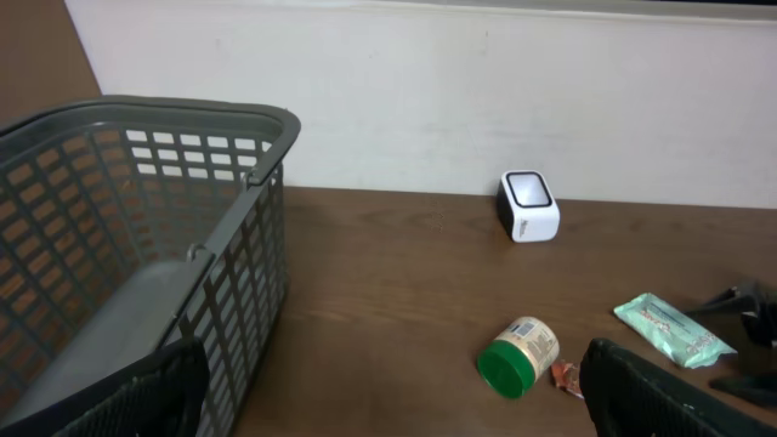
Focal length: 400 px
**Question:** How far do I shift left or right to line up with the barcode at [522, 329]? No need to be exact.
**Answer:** 16 cm right

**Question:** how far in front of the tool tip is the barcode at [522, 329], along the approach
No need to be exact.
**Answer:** 31 cm

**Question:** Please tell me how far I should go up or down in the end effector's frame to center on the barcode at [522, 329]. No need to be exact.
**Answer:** 26 cm down

